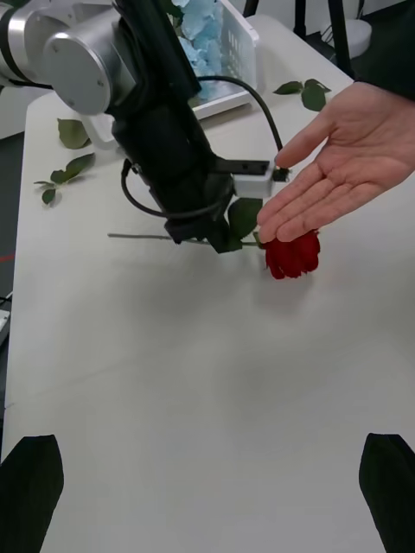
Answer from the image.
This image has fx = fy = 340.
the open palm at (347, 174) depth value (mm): 308
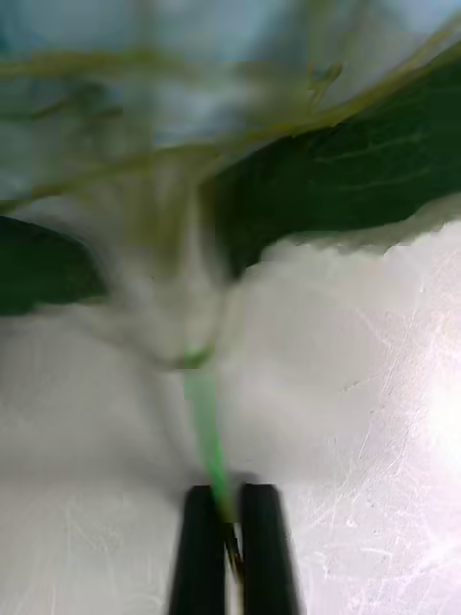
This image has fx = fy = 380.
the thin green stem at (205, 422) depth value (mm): 100
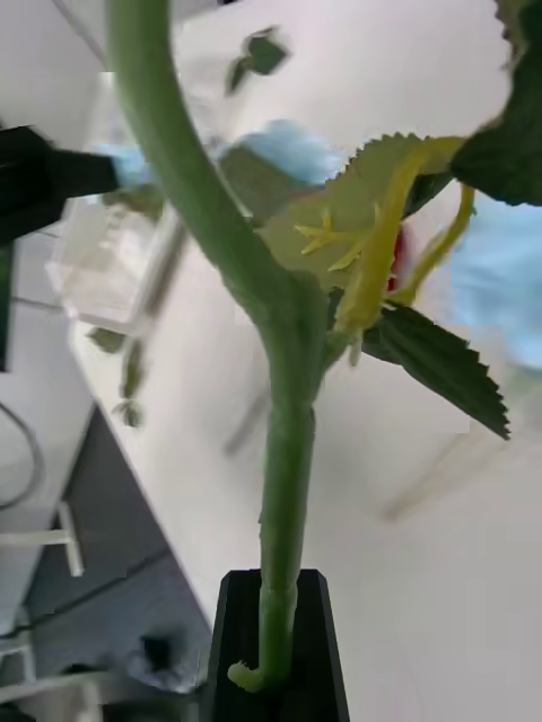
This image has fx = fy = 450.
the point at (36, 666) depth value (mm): 3103
